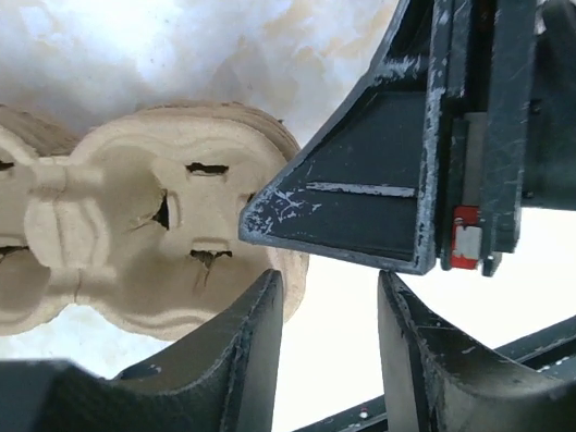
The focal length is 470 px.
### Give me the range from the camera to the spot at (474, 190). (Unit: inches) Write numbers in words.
five inches

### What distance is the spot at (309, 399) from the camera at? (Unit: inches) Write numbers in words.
fourteen inches

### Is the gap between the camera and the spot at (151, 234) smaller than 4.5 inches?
nope

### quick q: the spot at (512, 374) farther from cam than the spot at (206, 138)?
nope

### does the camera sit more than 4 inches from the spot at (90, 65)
yep

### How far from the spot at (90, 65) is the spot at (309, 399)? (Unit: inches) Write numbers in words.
ten inches

